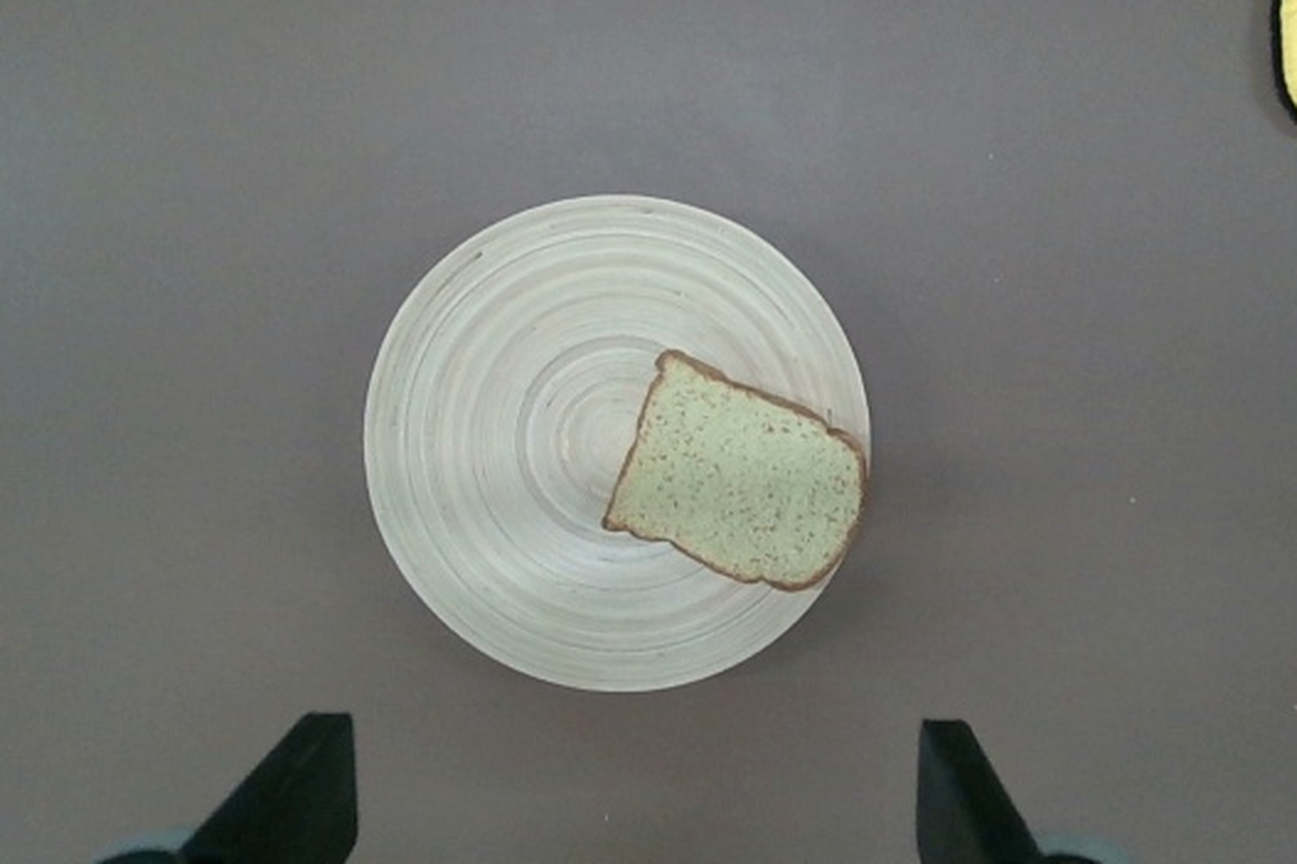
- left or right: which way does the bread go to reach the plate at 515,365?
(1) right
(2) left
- (2) left
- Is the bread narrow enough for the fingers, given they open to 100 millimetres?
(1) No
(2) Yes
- (1) No
